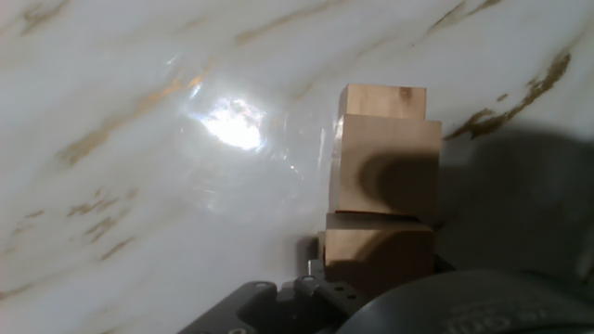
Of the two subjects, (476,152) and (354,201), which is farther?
(476,152)

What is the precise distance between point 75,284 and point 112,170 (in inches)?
3.47

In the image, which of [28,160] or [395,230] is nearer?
[395,230]

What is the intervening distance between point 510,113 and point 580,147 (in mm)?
58

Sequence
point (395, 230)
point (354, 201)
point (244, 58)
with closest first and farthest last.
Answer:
point (395, 230)
point (354, 201)
point (244, 58)

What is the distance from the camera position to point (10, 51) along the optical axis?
298 mm

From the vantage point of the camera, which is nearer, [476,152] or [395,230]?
[395,230]

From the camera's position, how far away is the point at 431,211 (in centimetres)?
20.8

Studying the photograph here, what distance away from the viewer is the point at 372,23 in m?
0.302

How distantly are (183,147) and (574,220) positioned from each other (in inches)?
11.55

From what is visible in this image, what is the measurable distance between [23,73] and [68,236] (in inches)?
4.73

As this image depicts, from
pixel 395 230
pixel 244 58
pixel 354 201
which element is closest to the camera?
pixel 395 230

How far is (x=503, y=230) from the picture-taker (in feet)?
1.022

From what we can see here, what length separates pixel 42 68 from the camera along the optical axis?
0.299 meters

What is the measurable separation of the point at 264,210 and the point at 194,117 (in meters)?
0.084

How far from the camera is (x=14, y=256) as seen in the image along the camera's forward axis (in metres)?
0.306

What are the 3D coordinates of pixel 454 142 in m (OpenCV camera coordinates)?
(0.111, -0.019, 0.307)

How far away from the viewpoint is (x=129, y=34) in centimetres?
29.9

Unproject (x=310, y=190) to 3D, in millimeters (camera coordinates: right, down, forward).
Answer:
(5, 16, 307)

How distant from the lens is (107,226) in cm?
30.6

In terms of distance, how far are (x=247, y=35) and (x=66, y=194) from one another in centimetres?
17.3

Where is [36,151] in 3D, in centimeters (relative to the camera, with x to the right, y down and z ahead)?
(-19.1, -1.2, 30.2)

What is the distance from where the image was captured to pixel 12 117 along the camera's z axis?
0.301 metres
